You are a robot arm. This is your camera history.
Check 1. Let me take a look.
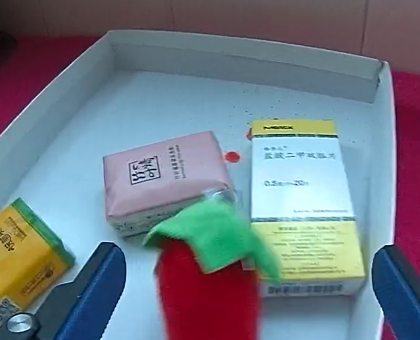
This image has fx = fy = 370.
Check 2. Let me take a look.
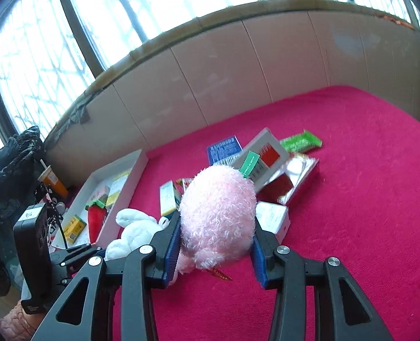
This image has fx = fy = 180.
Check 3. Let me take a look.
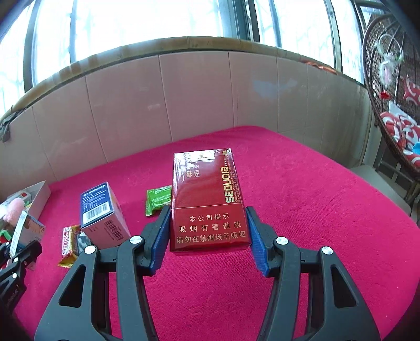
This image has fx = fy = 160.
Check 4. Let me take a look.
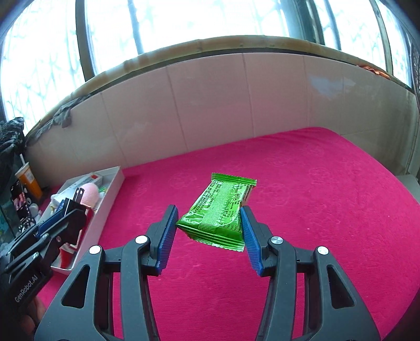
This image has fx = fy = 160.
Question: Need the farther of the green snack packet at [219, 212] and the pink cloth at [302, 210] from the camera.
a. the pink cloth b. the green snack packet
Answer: a

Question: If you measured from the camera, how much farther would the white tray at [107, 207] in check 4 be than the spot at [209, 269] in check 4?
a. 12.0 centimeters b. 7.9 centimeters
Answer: a

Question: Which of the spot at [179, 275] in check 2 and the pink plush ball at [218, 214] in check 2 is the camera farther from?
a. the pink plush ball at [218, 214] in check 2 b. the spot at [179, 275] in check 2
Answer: b

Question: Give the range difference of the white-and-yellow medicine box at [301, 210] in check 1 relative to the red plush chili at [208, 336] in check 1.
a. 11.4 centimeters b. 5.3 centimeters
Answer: b

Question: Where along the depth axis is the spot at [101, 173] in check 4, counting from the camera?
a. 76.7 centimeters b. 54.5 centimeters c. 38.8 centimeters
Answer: c

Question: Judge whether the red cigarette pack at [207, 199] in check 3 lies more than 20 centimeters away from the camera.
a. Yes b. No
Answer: b

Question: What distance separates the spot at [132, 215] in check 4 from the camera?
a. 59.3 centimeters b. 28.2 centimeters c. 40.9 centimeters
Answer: b

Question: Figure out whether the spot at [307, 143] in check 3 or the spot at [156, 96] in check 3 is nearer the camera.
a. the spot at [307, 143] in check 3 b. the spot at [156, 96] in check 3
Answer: b

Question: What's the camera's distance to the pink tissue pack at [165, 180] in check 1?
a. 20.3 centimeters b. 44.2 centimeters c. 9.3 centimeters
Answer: a

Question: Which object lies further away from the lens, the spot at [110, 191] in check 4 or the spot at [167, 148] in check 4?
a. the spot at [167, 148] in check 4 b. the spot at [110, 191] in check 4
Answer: a

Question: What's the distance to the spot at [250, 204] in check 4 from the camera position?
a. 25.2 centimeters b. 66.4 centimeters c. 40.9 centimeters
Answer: a

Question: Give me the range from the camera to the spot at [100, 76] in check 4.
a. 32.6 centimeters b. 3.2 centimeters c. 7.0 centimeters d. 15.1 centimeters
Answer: a

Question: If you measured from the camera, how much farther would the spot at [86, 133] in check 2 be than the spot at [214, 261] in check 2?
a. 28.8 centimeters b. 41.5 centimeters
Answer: b

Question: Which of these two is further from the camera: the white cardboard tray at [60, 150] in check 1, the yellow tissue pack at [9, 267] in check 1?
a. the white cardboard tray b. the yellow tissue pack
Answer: a

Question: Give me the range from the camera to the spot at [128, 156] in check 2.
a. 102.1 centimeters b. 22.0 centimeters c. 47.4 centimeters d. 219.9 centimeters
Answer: c

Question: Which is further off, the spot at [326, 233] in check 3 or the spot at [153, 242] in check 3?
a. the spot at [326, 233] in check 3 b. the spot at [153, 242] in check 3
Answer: a

